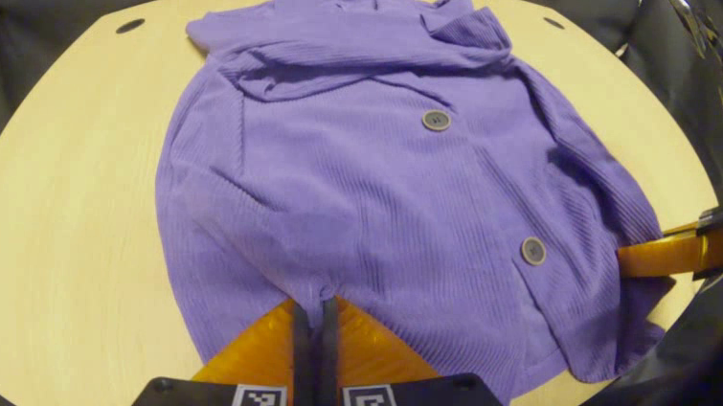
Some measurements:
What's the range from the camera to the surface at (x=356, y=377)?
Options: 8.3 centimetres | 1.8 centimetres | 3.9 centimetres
8.3 centimetres
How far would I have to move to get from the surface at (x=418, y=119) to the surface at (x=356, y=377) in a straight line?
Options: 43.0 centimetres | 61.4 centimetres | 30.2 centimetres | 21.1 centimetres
21.1 centimetres
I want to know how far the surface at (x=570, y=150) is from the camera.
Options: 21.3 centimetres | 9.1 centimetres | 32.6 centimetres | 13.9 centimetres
21.3 centimetres
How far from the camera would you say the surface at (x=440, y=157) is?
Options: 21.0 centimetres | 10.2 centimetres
21.0 centimetres
